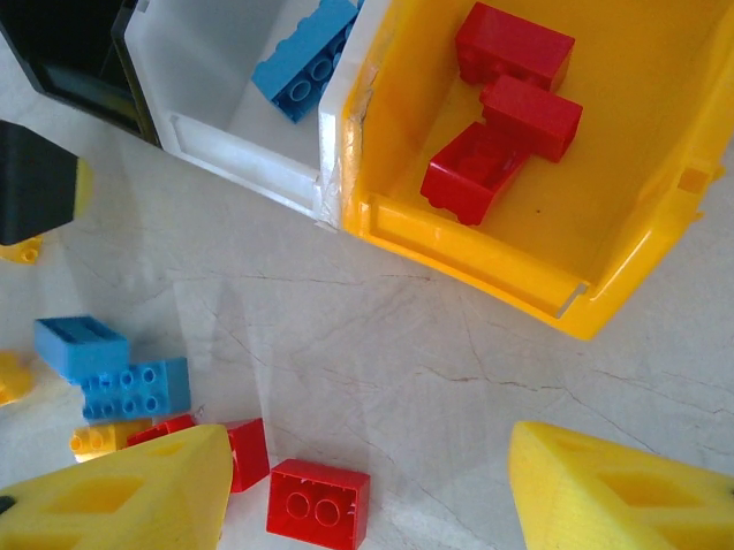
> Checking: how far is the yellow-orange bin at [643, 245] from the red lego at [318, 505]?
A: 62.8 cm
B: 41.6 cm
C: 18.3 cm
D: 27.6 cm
C
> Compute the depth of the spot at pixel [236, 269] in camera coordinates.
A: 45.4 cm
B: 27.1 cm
B
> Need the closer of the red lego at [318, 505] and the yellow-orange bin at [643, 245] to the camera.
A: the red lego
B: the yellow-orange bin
B
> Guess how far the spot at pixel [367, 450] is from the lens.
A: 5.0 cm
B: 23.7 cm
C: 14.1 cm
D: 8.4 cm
B
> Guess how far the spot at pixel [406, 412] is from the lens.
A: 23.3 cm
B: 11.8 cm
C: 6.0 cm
A
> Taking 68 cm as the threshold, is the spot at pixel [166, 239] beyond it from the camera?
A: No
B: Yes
A
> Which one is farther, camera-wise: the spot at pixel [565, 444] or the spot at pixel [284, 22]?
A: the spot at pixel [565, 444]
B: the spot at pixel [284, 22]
B
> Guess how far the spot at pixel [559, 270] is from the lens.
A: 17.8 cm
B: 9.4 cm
A
